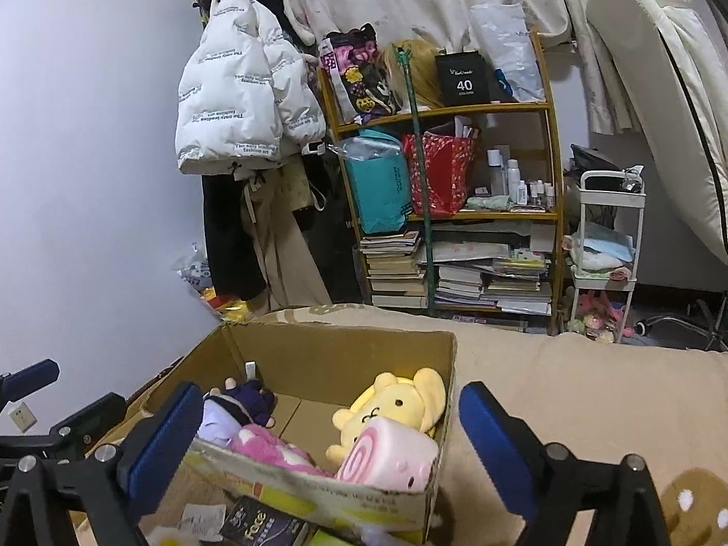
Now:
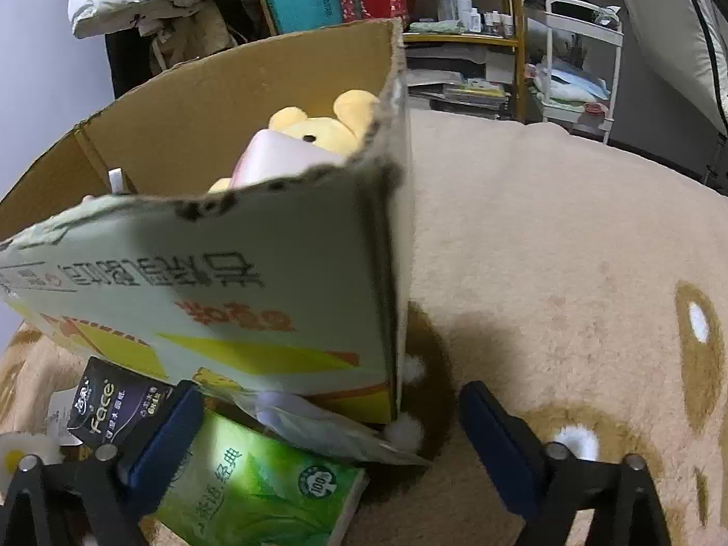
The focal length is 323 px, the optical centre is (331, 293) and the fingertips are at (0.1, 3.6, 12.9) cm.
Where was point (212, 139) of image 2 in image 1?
[331, 372]
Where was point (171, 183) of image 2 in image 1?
[294, 386]
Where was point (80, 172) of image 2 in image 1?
[223, 359]
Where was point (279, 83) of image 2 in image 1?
[382, 355]
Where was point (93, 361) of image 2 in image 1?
[246, 498]
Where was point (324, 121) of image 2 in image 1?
[407, 388]
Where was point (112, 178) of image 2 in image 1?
[248, 367]
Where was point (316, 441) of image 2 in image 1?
out of view
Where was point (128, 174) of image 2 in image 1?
[259, 367]
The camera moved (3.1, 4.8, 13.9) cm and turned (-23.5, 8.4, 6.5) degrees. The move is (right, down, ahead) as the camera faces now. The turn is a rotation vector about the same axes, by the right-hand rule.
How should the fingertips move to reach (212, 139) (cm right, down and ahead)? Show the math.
Same point in image 1: (331, 372)
Lens distortion: too large to triangulate
Estimated depth ~ 18.1 cm
Right of the camera ~ -7.7 cm
Down from the camera ~ -9.9 cm
From the fingertips = (right, down, depth) - fingertips = (-7.7, -9.9, 18.1) - (0.1, 3.6, 12.9) = (-7.8, -13.5, 5.2) cm
Between the fingers? no
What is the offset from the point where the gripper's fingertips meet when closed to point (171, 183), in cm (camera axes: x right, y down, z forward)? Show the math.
Same point in image 1: (294, 386)
Lens distortion: too large to triangulate
Estimated depth ~ 21.5 cm
Right of the camera ~ -12.2 cm
Down from the camera ~ -8.4 cm
From the fingertips = (right, down, depth) - fingertips = (-12.2, -8.4, 21.5) - (0.1, 3.6, 12.9) = (-12.3, -12.0, 8.6) cm
Between the fingers? no
